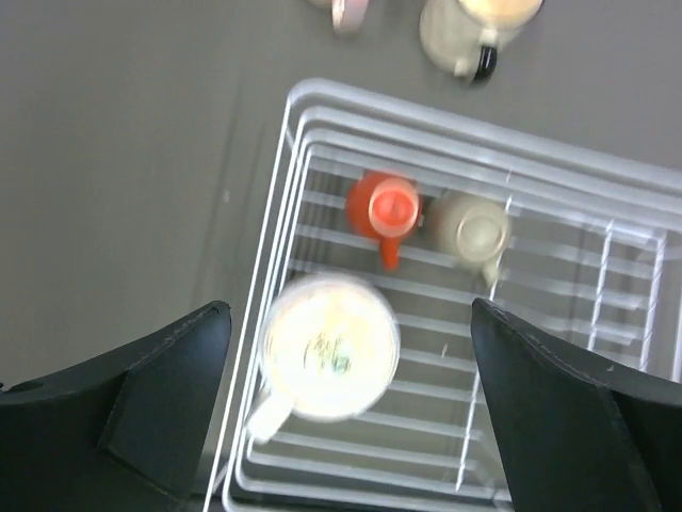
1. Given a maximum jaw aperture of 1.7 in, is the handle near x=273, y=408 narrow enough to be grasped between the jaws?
Yep.
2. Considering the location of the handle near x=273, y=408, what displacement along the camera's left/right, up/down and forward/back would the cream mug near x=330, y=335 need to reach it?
Left 1.5 in, then down 1.9 in, then forward 0.5 in.
